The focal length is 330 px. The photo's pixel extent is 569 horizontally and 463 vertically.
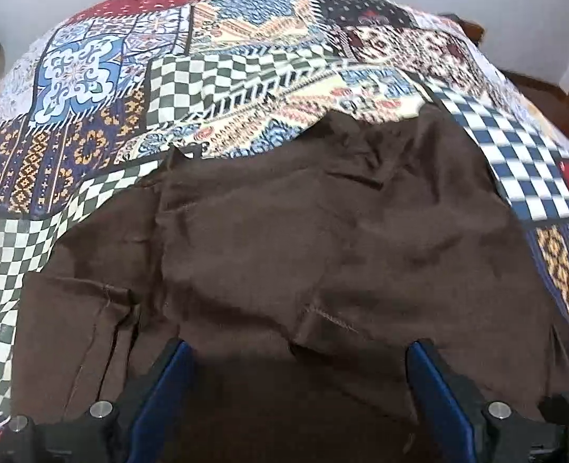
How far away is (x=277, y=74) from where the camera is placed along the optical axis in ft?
0.85

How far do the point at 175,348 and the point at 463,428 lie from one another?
91 millimetres

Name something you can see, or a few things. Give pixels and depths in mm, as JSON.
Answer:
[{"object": "dark brown garment", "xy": [299, 246], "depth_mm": 137}, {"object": "patchwork bedspread", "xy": [215, 72], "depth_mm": 292}]

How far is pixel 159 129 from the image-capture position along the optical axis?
269mm

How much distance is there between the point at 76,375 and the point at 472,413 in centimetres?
15.2

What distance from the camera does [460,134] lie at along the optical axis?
15.8 centimetres

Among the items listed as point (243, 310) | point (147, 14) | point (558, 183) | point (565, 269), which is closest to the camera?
point (243, 310)

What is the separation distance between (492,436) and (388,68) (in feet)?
0.87

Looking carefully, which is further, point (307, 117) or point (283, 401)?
point (307, 117)

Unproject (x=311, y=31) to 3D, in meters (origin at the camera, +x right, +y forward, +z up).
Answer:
(0.031, 0.360, 0.259)

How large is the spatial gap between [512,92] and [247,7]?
40.0cm

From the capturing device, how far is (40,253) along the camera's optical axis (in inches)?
8.95

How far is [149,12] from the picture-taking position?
0.36m

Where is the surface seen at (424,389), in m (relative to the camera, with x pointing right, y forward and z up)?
(0.043, 0.085, -0.048)

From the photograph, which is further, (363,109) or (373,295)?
(363,109)

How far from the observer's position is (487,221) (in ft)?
0.44

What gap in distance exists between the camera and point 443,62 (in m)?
0.34

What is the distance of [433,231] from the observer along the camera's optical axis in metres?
0.14
